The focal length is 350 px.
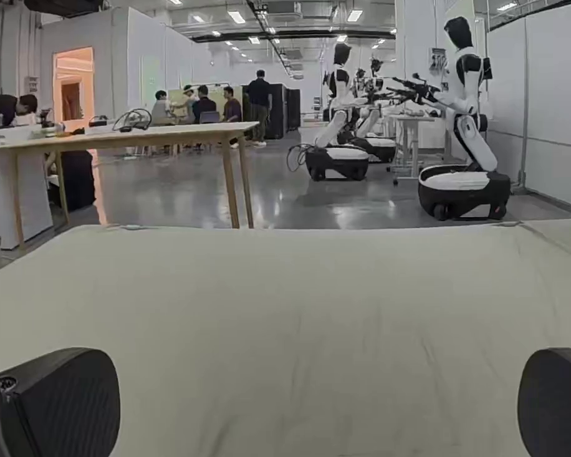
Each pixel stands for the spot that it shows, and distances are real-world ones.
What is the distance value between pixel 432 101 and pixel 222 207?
2.021 m

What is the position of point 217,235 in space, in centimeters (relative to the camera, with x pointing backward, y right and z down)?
(-110.5, -21.4, 2.4)

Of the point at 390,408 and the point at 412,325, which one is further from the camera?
the point at 412,325

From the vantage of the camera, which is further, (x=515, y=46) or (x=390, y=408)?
(x=515, y=46)

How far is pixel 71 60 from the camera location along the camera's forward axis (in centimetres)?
611.7

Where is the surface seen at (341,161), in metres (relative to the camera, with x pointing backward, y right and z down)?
(-3.725, 0.604, -0.720)

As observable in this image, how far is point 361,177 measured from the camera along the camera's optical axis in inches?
152.16

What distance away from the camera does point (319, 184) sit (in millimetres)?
3842

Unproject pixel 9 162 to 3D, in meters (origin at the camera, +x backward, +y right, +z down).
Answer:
(-1.955, -1.913, -0.374)

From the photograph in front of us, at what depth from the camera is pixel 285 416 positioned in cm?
42.8

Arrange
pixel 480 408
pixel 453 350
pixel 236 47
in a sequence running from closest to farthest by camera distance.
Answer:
1. pixel 480 408
2. pixel 453 350
3. pixel 236 47

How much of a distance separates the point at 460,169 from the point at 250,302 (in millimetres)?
2321

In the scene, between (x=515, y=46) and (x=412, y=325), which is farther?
(x=515, y=46)

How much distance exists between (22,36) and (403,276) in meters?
8.238

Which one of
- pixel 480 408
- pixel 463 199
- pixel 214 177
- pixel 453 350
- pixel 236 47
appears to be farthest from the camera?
pixel 236 47

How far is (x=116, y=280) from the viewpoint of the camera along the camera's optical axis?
32.12 inches

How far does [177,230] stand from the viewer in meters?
1.160

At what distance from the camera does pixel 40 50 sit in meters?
5.812

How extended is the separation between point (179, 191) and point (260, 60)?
4717 millimetres

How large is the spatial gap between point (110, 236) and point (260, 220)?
1.718 meters

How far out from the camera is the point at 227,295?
74.7cm

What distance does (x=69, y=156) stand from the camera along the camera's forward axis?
272.1 centimetres

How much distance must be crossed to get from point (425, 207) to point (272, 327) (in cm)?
227.9
